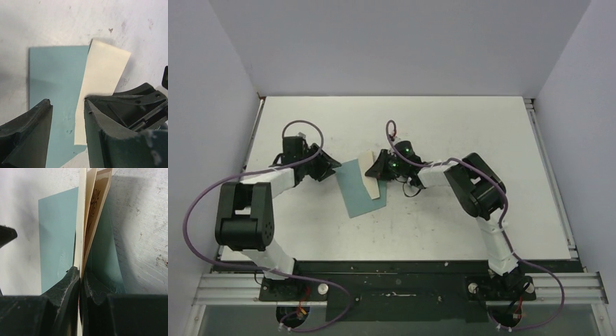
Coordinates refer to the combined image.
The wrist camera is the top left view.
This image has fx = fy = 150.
<question>After going 2.6 centimetres forward, am I still short of the envelope at (55, 77)? (Y/N)</question>
<answer>Y.</answer>
<question>How far is the fingertip position from the letter at (102, 75)? Give it in centimeters.</question>
<answer>Approx. 11.0 centimetres.</answer>
<question>Is the envelope at (55, 77) left or right of the gripper, and by how much? Give it in centimeters.</question>
<answer>1.6 centimetres left.</answer>
